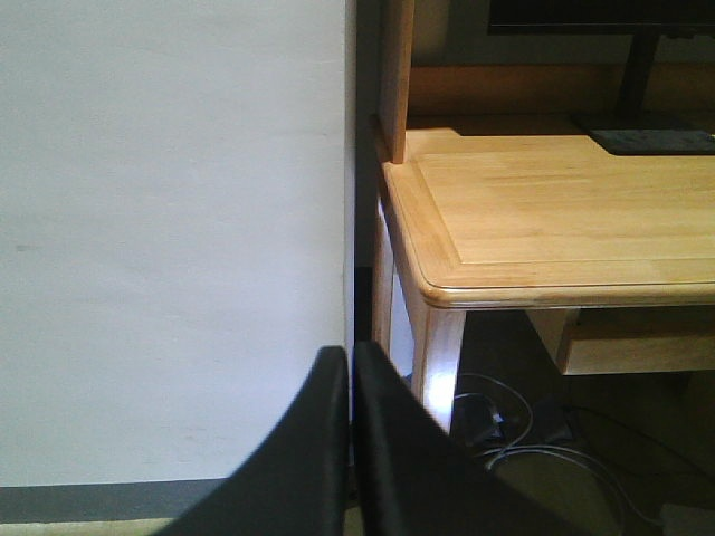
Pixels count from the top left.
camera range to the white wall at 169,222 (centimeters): 76
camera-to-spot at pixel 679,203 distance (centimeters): 63
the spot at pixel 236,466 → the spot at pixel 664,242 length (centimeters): 79
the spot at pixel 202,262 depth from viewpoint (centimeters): 79
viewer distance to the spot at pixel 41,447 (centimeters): 96
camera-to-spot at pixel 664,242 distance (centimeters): 56
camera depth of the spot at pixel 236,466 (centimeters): 100
